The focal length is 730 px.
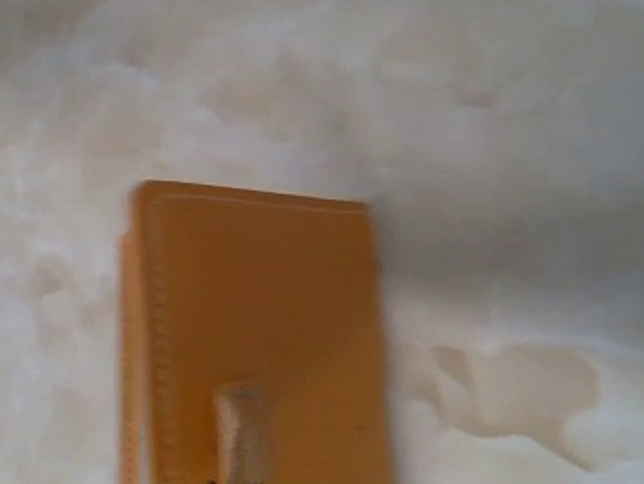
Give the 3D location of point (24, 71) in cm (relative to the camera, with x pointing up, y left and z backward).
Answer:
(6.1, 10.6, -24.9)

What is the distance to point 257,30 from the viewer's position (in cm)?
22.3

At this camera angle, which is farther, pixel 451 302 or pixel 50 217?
pixel 50 217

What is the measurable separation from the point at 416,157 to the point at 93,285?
10.9 cm

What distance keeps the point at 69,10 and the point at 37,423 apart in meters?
0.14

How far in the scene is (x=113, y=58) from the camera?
238mm

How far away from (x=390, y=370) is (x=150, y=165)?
0.10 metres

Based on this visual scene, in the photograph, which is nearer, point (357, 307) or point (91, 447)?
point (357, 307)

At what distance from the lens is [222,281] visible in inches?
5.81

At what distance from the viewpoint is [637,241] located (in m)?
0.18

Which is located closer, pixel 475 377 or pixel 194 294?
pixel 194 294

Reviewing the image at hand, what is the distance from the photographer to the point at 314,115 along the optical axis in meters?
0.21

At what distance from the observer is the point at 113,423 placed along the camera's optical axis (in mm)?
220

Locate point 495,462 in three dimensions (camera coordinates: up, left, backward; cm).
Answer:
(-5.5, -4.3, -18.7)

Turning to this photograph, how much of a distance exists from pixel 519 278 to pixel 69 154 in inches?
5.84

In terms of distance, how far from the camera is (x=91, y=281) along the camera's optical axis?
22.9 centimetres

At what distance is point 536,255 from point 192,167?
0.10m

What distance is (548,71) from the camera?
0.20 meters

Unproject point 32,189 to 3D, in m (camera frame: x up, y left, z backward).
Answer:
(0.018, 0.100, -0.241)

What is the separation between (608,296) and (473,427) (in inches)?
1.81

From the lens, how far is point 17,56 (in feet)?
0.82

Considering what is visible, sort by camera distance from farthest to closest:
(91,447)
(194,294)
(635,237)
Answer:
(91,447), (635,237), (194,294)

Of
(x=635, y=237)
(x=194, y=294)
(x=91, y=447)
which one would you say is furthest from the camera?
(x=91, y=447)
